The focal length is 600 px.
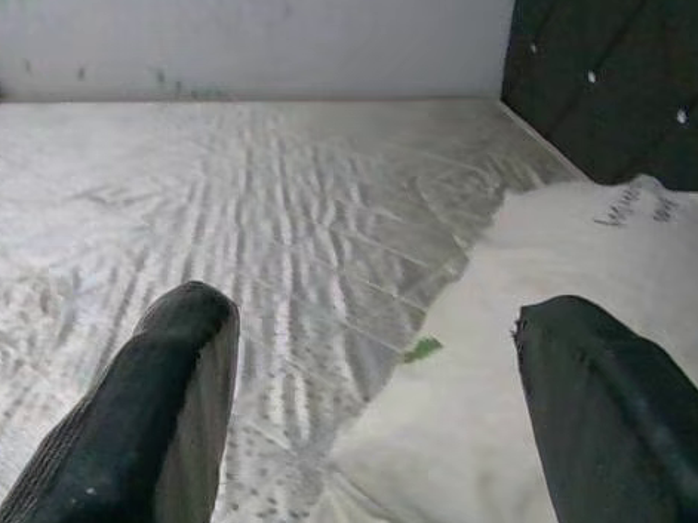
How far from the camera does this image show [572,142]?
119.9 cm

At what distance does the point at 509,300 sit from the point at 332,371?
0.217m

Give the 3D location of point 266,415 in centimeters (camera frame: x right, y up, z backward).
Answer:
(-8.4, -15.7, -60.4)

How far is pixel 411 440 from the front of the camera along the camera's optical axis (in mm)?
461

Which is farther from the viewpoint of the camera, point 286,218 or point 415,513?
point 286,218

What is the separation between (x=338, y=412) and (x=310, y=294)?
0.216 meters

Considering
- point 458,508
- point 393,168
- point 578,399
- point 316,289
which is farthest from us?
point 393,168

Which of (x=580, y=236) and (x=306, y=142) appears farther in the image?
(x=306, y=142)

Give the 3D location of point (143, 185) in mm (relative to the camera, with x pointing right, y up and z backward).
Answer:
(-360, 131, -1054)

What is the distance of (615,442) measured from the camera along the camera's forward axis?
0.072 metres

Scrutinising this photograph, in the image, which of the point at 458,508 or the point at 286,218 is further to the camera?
the point at 286,218

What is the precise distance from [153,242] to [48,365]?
0.907 ft

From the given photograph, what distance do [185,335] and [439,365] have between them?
44.7cm

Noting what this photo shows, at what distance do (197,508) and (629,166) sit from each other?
107.9 centimetres

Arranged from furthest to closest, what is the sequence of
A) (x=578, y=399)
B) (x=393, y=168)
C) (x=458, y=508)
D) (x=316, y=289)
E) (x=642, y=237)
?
(x=393, y=168) > (x=316, y=289) > (x=642, y=237) > (x=458, y=508) > (x=578, y=399)

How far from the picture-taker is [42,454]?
6.3 centimetres

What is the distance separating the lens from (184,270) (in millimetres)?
831

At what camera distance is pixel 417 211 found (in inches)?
39.76

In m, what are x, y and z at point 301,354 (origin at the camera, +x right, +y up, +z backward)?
(-0.055, -0.108, -0.690)

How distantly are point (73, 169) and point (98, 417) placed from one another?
1165mm

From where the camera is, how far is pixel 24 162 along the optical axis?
3.705 feet

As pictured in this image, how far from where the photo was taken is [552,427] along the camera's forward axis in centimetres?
9.4

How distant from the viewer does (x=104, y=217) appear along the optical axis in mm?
955
